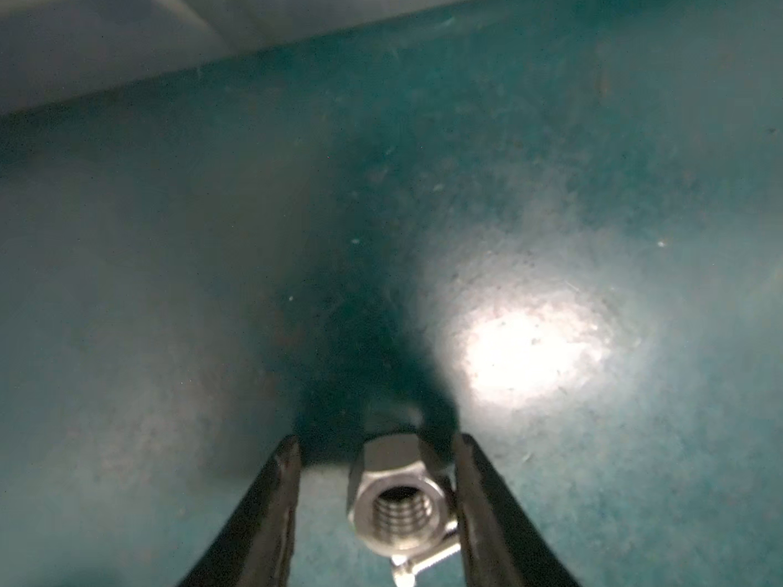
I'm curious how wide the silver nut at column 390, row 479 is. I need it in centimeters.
2.4 centimeters.
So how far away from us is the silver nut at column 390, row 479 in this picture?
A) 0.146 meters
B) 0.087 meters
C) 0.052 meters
B) 0.087 meters
